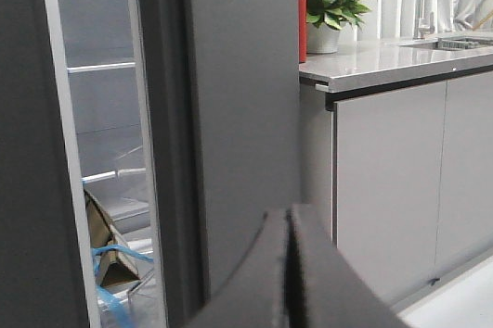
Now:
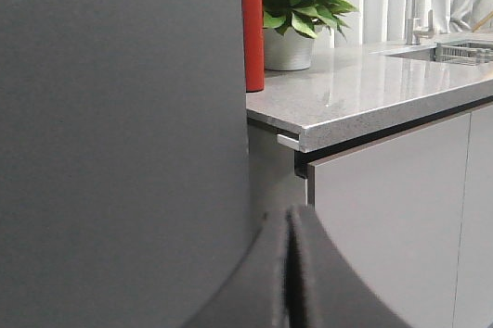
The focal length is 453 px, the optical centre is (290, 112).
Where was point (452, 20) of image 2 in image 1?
[457, 21]
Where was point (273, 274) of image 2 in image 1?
on the gripper
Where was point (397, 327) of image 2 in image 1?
on the gripper
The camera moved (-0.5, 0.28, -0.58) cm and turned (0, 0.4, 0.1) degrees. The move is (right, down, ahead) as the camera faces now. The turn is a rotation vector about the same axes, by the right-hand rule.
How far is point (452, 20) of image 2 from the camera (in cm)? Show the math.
Same point in image 1: (457, 21)
Lens distortion: small
Corrected for the turn = (457, 21) rotated by (0, -0.4, -0.1) degrees = (453, 21)
Shift in x = 453 - 452 = 1 px, too small to triangulate
Estimated depth: about 228.2 cm
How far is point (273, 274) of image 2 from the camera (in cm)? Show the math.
Same point in image 1: it moves with the camera, so can't triangulate
Estimated depth: about 8.1 cm
